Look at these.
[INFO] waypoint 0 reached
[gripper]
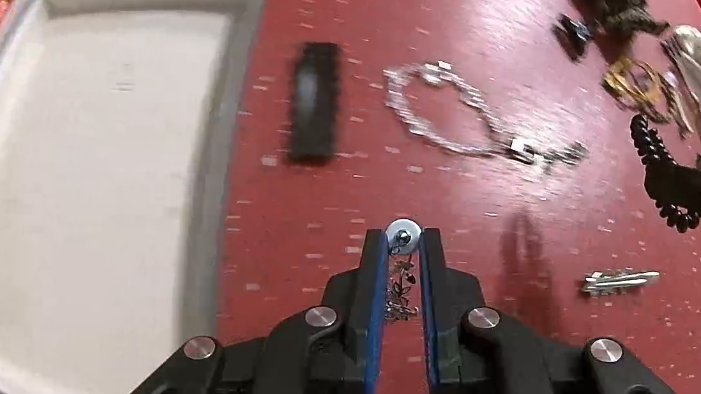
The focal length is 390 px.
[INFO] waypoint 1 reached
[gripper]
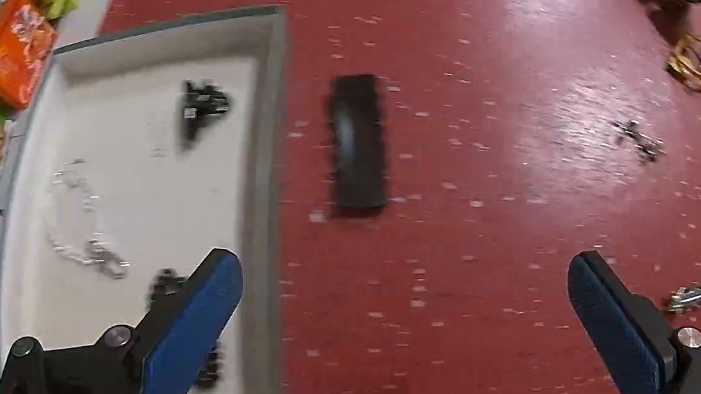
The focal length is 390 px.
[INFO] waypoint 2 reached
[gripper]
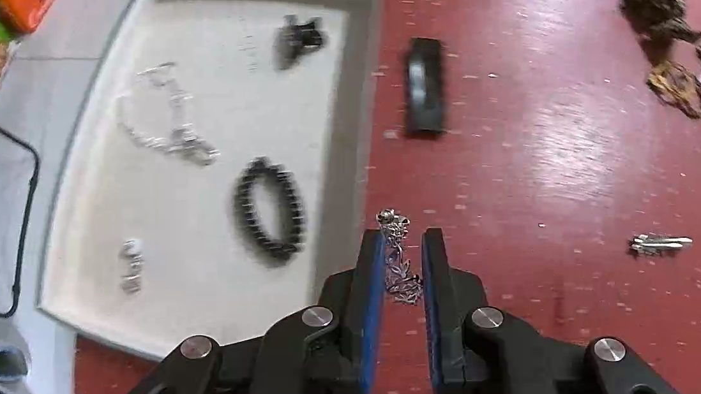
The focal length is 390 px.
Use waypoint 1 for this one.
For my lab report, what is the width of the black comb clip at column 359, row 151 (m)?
0.030 metres.

